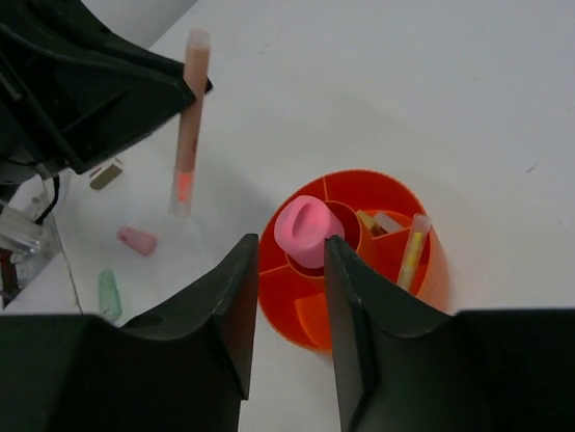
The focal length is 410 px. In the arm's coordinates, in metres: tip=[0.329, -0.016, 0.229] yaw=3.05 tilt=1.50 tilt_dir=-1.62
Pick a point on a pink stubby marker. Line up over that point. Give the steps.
Pink stubby marker: at (303, 226)
Where the gripper would land: (432, 375)
Error right in the image ≈ -0.038 m
Error up in the image ≈ 0.067 m
Image right, in the arm's axes = (cos(yaw), sin(yaw)) = (cos(3.05), sin(3.05)) = (-0.996, 0.091)
Image up, in the arm's axes = (-sin(yaw), cos(yaw)) = (-0.091, -0.996)
Move = error right × image right + error up × image up = -0.038 × (-0.996, 0.091) + 0.067 × (-0.091, -0.996) = (0.032, -0.070) m
Goal = tip + move = (0.329, -0.016) + (0.032, -0.070) = (0.361, -0.086) m
Distance to move = √(0.032² + (-0.070)²) = 0.077 m
Already lined up (within 0.02 m)? 0.077 ≥ 0.02, so no
